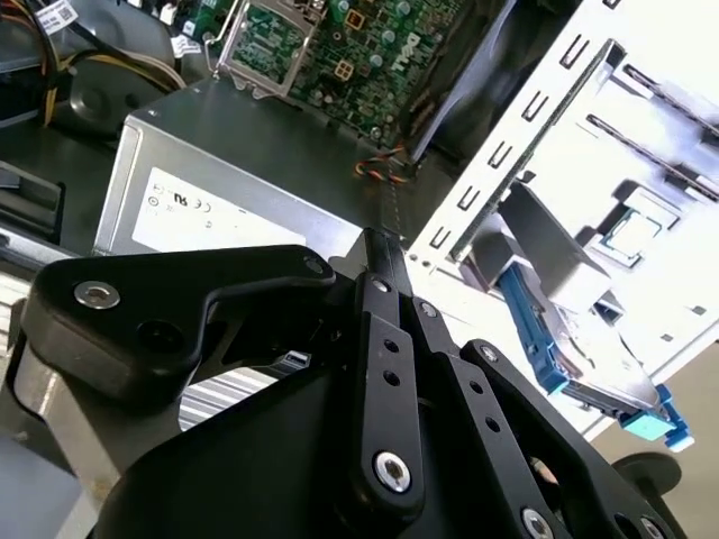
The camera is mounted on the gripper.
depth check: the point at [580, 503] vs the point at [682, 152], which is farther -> the point at [682, 152]
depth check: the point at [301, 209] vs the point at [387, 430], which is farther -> the point at [301, 209]
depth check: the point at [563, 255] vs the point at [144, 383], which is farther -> the point at [563, 255]
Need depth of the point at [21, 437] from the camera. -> approx. 7.6 centimeters
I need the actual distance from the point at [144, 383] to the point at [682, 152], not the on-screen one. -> approx. 41.5 centimeters
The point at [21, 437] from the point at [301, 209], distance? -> approx. 15.2 centimeters
